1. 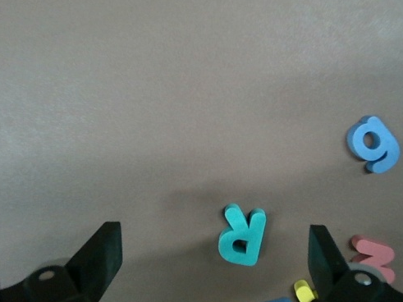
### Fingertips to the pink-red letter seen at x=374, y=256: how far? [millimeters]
104 millimeters

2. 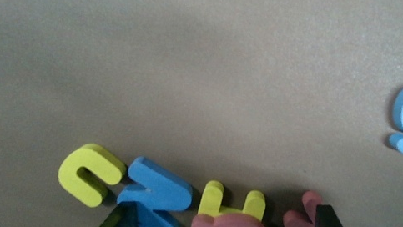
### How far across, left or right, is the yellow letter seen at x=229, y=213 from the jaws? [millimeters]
2 millimeters right

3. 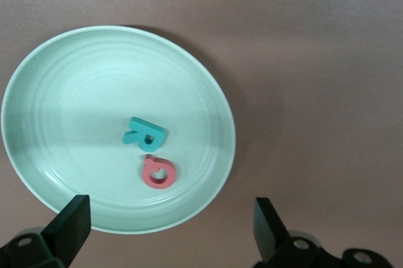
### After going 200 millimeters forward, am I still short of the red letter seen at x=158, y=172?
No

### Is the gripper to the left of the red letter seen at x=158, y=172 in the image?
No

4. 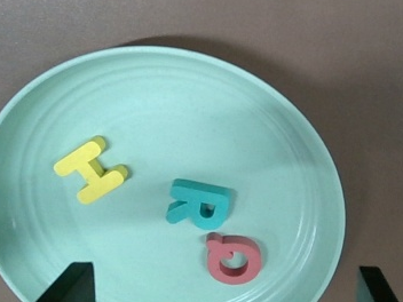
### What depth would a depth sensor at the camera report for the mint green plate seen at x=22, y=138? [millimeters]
240 millimeters

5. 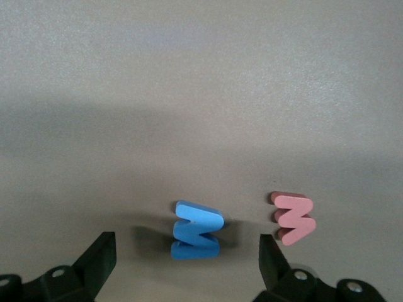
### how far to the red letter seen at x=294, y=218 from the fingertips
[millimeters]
72 millimeters

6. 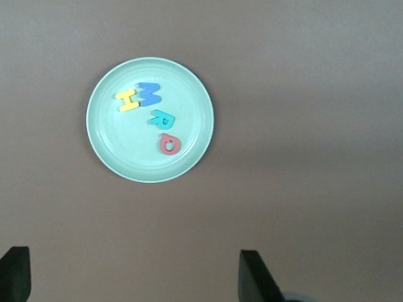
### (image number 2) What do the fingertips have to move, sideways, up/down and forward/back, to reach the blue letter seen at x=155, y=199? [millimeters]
31 millimeters left, then 19 millimeters up, then 18 millimeters back

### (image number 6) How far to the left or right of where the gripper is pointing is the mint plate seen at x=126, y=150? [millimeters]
41 millimeters left

